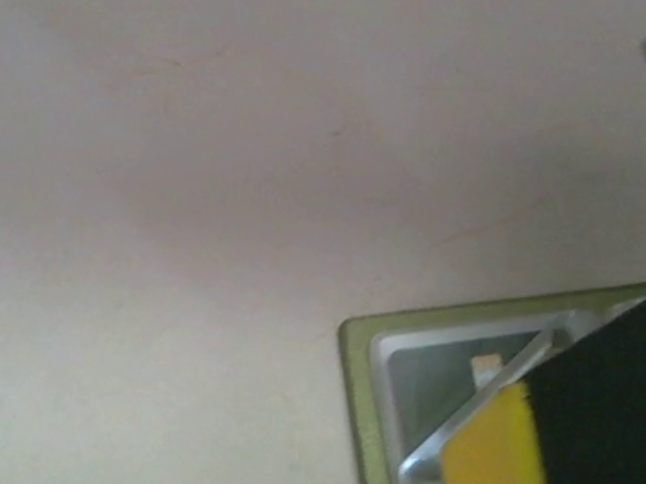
Between the spot at (237, 369) and the spot at (490, 175), the object deeper in the scene is the spot at (490, 175).
The distance between the camera and the spot at (31, 162) comes out to 18.7 centimetres.
Looking through the camera, the spot at (106, 16) is about 20.2 centimetres away.
The image puts the spot at (385, 72) at a depth of 21.1 centimetres.
A string stretched from the spot at (31, 162) to the spot at (237, 369) would measure 8.2 centimetres.
The image puts the spot at (575, 411) at a depth of 11.2 centimetres.
The spot at (385, 72) and the spot at (490, 175) are 4.5 centimetres apart.
